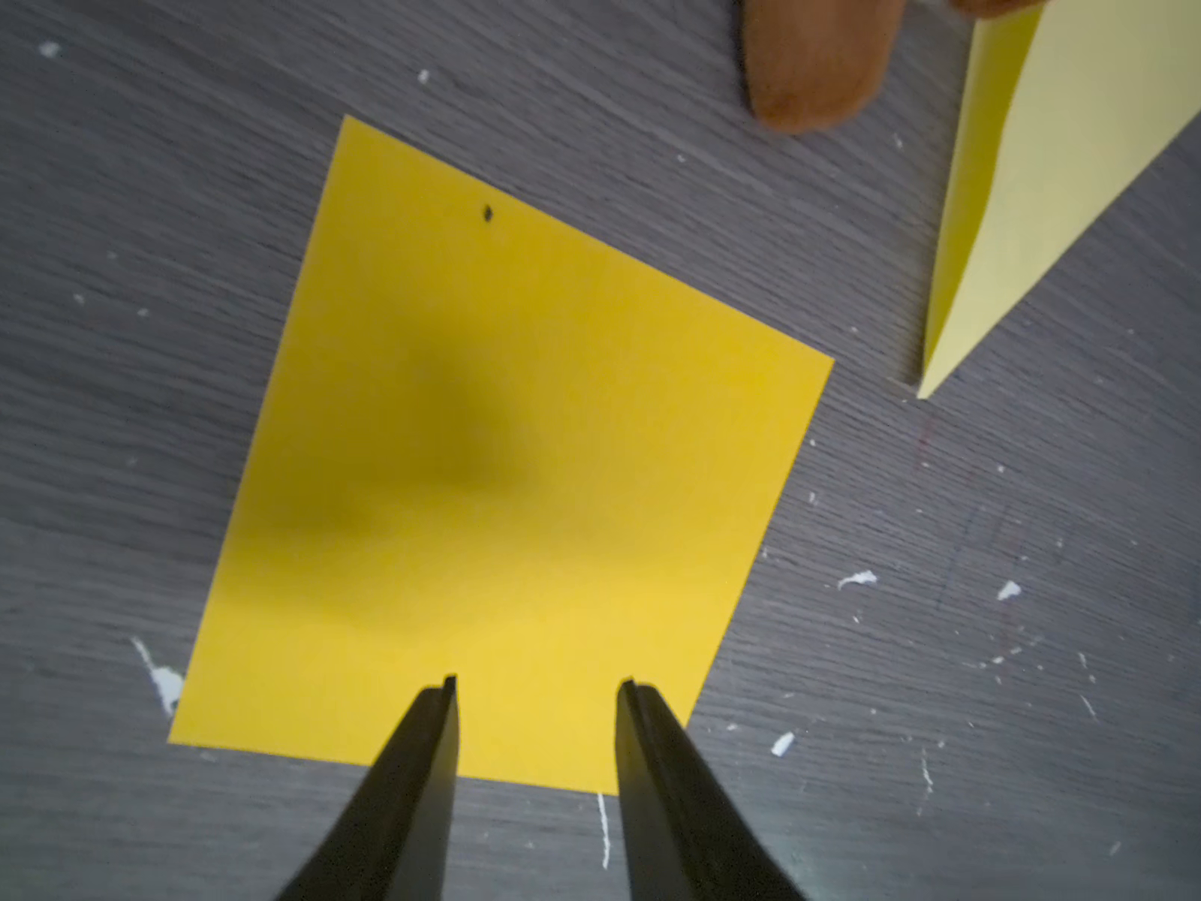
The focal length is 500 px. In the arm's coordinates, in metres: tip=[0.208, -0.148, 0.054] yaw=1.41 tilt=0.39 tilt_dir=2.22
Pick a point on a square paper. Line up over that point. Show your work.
Square paper: at (497, 470)
Spot straight below the gripper: (482, 603)
Offset right in the picture: about 0.004 m
Offset up in the picture: about 0.035 m
Picture right, in the arm's axes = (cos(yaw), sin(yaw)) = (cos(1.41), sin(1.41)) = (0.160, 0.987)
Picture up, in the arm's axes = (-sin(yaw), cos(yaw)) = (-0.987, 0.160)
Move = offset right * picture right + offset up * picture up = 0.004 * (0.160, 0.987) + 0.035 * (-0.987, 0.160) = (-0.034, 0.010) m
Target = tip + move = (0.208, -0.148) + (-0.034, 0.010) = (0.174, -0.138) m
Distance to move = sqrt((-0.034)^2 + 0.010^2) = 0.035 m
Already lined up (within 0.02 m)? 0.035 >= 0.02, so no
